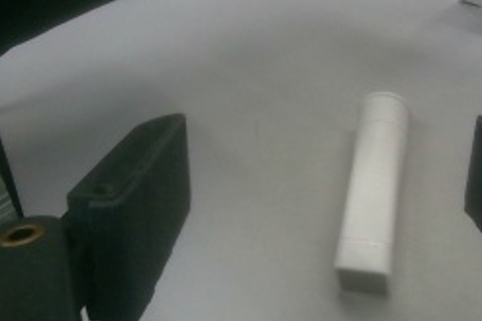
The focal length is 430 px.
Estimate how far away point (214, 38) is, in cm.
32.5
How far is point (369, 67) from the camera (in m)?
0.261
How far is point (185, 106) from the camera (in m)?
0.268
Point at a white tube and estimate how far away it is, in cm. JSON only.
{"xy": [367, 237], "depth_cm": 15.2}
